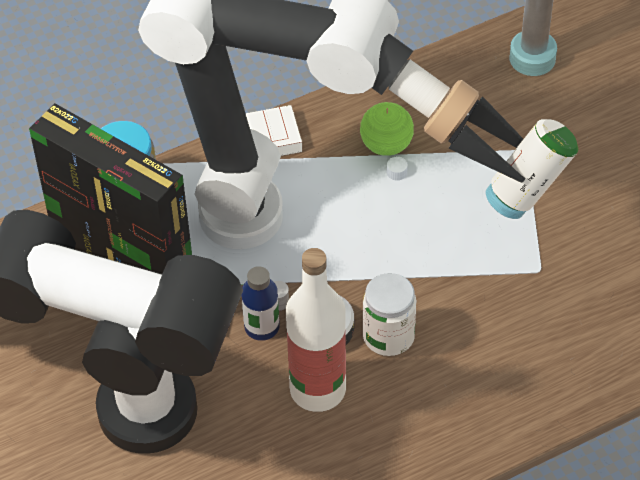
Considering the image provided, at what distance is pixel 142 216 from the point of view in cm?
244.4

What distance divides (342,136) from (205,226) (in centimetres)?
27.1

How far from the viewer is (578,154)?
2.791m

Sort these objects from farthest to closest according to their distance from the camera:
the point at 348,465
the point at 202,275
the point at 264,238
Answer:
the point at 264,238 > the point at 348,465 > the point at 202,275

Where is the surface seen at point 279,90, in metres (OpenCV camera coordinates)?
(-0.082, -0.304, 3.851)

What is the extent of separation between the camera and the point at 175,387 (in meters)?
2.521

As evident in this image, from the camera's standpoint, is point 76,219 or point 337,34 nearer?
point 337,34

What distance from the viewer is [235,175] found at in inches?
102.09

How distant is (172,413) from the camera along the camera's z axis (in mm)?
2498

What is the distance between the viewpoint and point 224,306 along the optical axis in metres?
2.291

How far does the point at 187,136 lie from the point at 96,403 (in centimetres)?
134.1

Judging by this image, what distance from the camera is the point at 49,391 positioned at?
2.562 metres

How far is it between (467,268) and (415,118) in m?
0.285

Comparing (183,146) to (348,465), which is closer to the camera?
(348,465)

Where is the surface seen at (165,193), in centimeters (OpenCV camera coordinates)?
(-19.6, -5.9, 239.8)

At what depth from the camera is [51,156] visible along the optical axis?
8.142ft

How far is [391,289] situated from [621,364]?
33.5 centimetres
